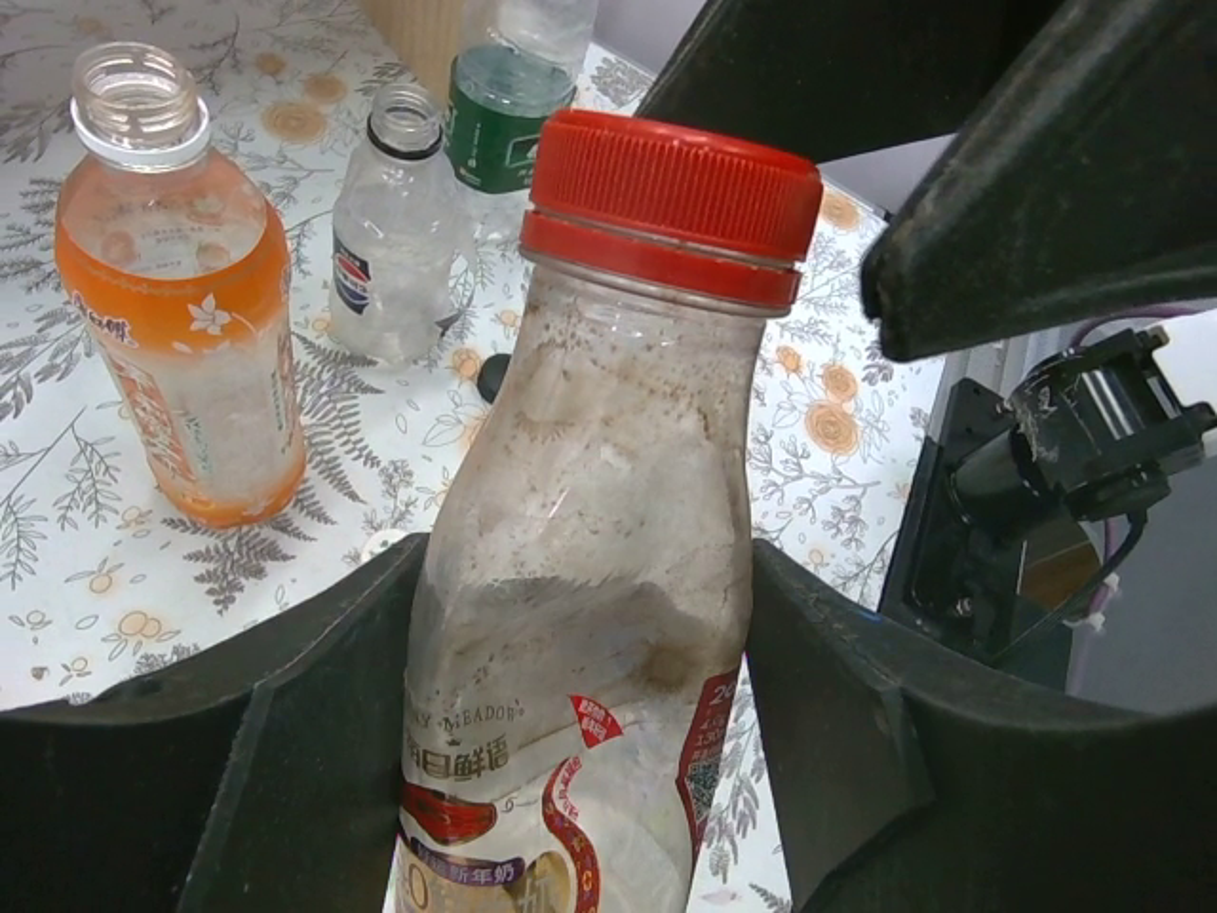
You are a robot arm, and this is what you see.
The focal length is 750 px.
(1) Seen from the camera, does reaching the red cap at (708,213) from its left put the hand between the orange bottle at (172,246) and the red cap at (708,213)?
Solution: yes
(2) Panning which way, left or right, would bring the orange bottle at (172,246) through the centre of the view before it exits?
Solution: left
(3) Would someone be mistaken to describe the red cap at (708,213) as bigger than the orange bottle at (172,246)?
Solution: yes
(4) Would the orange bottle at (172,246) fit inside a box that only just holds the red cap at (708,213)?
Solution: no
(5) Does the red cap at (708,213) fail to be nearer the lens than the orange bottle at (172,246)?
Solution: no
